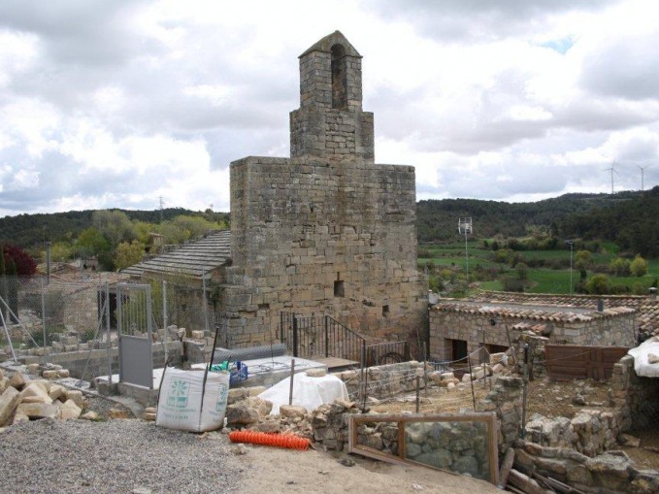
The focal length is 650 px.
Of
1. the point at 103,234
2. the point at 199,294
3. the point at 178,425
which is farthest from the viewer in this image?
the point at 103,234

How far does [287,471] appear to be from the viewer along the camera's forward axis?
7.48m

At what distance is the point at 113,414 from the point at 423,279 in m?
9.64

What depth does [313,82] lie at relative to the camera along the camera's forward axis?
15.4m

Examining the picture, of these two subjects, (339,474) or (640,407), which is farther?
(640,407)

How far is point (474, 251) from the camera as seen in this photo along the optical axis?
63905mm

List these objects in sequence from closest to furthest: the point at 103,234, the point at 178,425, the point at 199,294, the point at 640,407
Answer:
the point at 178,425, the point at 640,407, the point at 199,294, the point at 103,234

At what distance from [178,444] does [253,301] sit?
6527 millimetres

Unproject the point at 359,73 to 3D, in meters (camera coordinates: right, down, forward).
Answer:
(0.75, -4.35, 16.24)

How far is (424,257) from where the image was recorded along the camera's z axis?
198ft

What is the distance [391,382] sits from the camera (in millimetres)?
11542

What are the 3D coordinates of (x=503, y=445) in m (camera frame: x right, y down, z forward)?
(2.30, 2.63, 8.62)

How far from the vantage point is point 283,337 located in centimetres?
1478

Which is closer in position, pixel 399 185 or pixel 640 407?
pixel 640 407

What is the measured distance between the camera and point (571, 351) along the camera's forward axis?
42.6 ft

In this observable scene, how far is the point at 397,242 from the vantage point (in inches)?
656

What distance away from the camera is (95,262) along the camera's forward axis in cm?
5222

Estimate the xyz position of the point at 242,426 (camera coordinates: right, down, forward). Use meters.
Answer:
(-1.18, 2.42, 8.72)

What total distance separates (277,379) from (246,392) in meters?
1.19

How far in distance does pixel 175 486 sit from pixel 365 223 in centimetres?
1009

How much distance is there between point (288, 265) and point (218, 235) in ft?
19.9

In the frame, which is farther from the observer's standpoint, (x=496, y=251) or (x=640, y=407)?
(x=496, y=251)

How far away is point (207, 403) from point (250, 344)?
19.1ft
